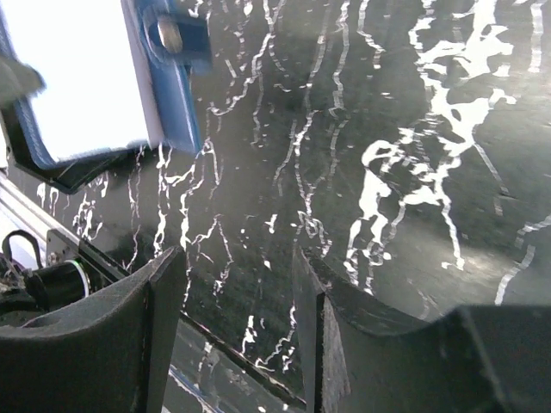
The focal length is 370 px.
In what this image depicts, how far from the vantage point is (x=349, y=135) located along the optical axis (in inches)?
9.84

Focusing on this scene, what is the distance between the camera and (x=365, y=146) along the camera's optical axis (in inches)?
9.67

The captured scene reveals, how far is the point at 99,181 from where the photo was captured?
1.398ft

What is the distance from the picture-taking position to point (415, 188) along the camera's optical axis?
23.2cm

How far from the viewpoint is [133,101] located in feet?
0.683

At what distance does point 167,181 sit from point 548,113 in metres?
0.294

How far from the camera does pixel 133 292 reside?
0.092 m

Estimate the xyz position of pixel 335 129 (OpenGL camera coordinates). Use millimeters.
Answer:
(40, 52, -255)

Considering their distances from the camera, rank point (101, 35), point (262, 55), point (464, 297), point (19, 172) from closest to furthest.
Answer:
1. point (101, 35)
2. point (464, 297)
3. point (262, 55)
4. point (19, 172)

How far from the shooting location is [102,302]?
8.6 centimetres

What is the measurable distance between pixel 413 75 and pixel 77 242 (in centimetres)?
44.5

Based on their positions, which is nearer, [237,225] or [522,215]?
[522,215]

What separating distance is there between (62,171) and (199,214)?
172 mm

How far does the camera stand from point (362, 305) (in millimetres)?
85

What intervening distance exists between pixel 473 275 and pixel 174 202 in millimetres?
257

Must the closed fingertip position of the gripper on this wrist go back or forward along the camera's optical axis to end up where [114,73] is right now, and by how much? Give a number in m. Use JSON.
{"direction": "forward", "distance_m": 0.054}

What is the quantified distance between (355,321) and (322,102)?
0.682 feet

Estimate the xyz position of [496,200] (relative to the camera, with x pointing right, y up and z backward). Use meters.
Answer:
(0.121, 0.003, -0.209)

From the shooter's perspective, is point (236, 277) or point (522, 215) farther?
point (236, 277)

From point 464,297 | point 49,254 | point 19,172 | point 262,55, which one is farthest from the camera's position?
point 19,172

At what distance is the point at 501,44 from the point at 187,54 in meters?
0.160

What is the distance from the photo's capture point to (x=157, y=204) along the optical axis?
0.372m

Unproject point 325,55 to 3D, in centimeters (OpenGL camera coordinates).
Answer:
(3.3, 10.1, -25.2)

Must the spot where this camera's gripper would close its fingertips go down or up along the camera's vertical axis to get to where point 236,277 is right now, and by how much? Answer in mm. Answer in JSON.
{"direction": "down", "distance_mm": 43}

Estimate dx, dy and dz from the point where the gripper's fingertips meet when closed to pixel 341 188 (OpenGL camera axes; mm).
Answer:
(60, 31, -110)

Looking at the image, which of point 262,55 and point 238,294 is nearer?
point 262,55

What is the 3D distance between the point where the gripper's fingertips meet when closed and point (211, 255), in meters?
0.197
